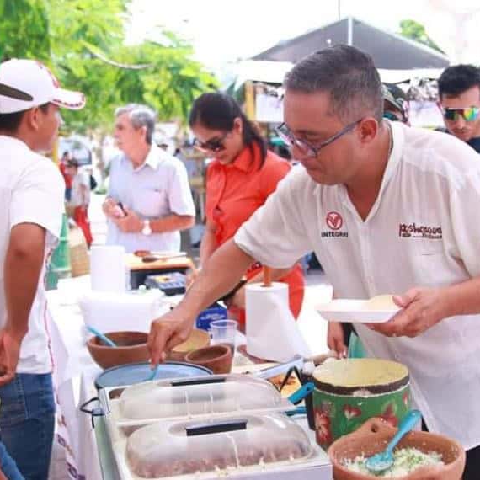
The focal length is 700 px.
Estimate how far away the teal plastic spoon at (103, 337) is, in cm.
213.9
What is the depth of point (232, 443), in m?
1.10
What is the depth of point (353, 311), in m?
1.25
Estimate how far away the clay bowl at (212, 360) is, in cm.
191.5
